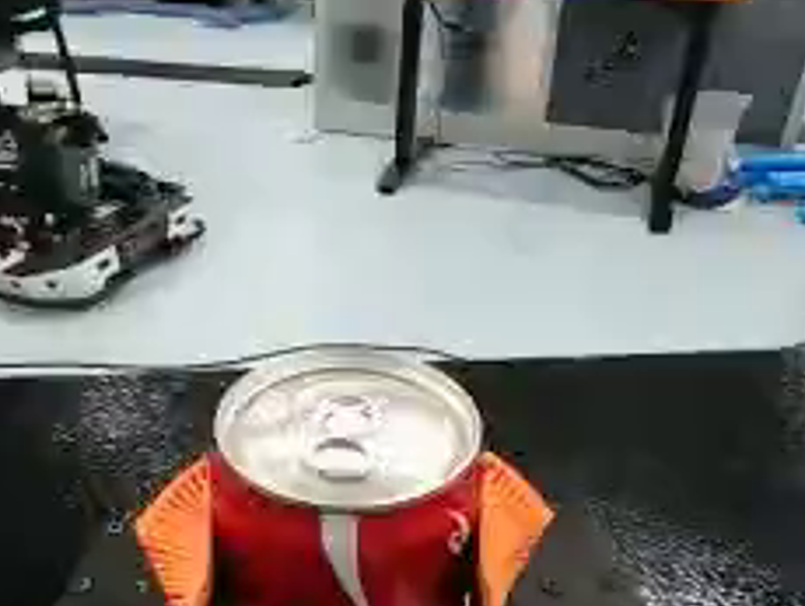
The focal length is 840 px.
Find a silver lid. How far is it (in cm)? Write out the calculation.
Position in the image: (348, 436)
Opposite edges: (215, 429), (481, 429)
Apparent size = 481 - 215 = 266 px
True size ≈ 5.3 cm
Depth = focal length · true size / apparent size = 840 · 5.3 / 266 = 16.7 cm
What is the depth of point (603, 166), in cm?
299.0
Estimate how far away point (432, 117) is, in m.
3.097
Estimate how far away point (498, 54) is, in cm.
292.2
